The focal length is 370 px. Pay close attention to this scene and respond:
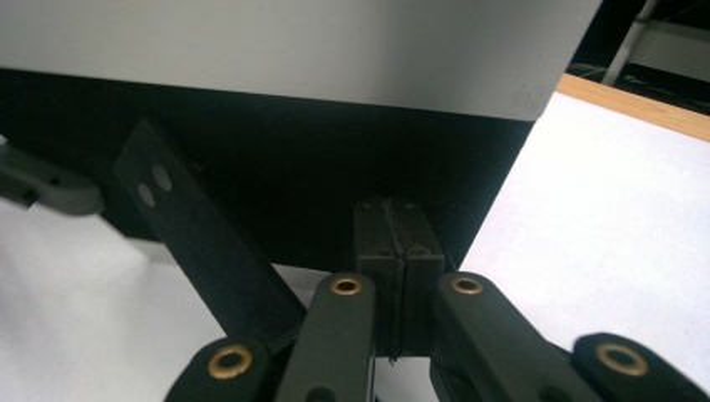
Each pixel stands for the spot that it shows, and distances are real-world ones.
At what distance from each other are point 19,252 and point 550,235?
304 mm

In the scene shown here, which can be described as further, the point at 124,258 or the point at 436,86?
the point at 124,258

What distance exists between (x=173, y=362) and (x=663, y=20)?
5.641ft

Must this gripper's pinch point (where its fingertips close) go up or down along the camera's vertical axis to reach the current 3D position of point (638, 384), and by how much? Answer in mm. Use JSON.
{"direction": "down", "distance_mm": 18}

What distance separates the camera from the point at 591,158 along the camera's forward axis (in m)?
0.268

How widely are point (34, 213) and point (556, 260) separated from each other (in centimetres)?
31.1

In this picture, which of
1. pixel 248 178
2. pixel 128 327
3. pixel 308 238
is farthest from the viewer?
pixel 128 327

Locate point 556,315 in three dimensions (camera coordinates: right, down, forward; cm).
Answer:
(10.1, 5.7, 18.1)

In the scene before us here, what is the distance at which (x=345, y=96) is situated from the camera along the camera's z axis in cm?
9.9

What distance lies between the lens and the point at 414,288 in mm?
77

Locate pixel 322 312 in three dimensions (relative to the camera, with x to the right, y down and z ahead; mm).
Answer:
(-5, 19, 63)

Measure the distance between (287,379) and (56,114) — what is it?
0.131 m

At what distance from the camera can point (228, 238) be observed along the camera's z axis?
0.091 metres

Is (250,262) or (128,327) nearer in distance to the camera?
(250,262)

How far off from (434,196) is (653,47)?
1.690 m

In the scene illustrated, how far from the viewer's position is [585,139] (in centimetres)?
28.5

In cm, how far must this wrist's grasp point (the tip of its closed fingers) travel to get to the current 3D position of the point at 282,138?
4.1

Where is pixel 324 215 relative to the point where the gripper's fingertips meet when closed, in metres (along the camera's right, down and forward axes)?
(-0.019, -0.002, 0.012)

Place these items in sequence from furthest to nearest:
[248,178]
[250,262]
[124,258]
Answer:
[124,258]
[248,178]
[250,262]

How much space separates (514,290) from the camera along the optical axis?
0.190m

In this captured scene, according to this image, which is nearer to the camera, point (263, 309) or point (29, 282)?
point (263, 309)

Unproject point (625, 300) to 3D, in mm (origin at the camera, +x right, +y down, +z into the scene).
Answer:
(140, 52, 187)

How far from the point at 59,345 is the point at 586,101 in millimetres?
438

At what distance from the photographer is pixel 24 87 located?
11.6cm

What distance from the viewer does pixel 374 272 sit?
3.04 inches

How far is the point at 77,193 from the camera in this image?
0.470ft

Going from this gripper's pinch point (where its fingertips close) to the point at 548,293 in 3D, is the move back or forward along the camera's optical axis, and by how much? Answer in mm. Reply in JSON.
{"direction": "forward", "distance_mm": 77}
